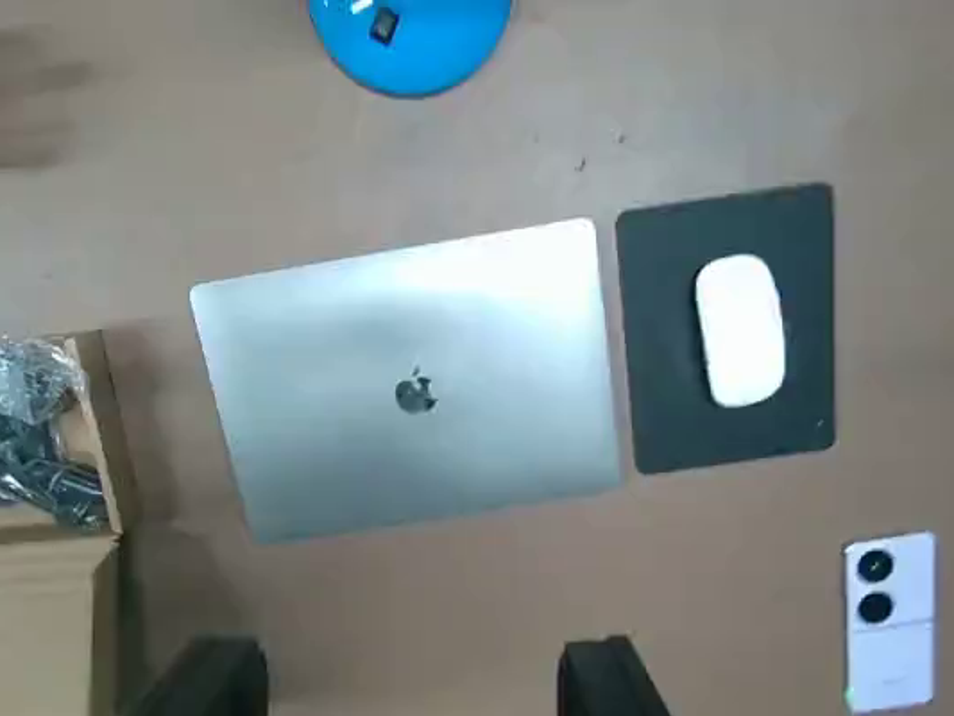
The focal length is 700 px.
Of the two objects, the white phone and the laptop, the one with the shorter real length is the white phone.
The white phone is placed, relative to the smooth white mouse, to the right in this shot.
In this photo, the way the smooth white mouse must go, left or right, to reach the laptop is left.
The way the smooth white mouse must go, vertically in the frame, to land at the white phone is down.
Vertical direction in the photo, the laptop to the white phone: down.
